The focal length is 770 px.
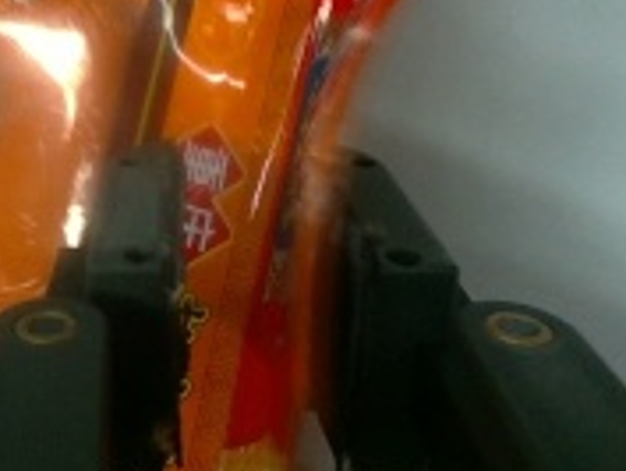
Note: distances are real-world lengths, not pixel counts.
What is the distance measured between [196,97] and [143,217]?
0.146ft

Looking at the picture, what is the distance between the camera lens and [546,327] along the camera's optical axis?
7.8cm

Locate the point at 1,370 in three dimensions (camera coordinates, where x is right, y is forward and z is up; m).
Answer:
(-0.027, 0.063, -0.012)

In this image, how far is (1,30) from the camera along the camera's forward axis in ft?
0.403

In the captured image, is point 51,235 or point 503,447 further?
point 51,235

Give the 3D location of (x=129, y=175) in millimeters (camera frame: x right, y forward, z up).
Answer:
(-23, 94, 7)

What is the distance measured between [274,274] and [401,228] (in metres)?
0.038

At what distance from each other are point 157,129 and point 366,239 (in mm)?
52

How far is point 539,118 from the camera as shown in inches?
5.35

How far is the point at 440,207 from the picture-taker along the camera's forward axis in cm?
13.4

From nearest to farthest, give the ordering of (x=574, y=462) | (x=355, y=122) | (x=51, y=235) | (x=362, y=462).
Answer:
1. (x=574, y=462)
2. (x=362, y=462)
3. (x=51, y=235)
4. (x=355, y=122)

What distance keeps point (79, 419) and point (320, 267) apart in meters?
0.041

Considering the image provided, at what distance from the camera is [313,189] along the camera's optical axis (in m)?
0.114

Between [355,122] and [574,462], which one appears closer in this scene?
[574,462]

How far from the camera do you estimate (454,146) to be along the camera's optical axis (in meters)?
0.136

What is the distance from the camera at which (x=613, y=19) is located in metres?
0.138

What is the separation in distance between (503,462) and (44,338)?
4.0 cm

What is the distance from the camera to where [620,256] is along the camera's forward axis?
5.14 inches

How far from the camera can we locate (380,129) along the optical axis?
0.452 ft

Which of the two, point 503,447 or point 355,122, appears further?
point 355,122

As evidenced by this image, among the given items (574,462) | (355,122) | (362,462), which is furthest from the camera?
(355,122)

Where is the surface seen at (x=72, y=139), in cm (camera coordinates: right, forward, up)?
(-3.9, 11.9, 1.5)

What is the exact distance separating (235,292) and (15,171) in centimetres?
4.0
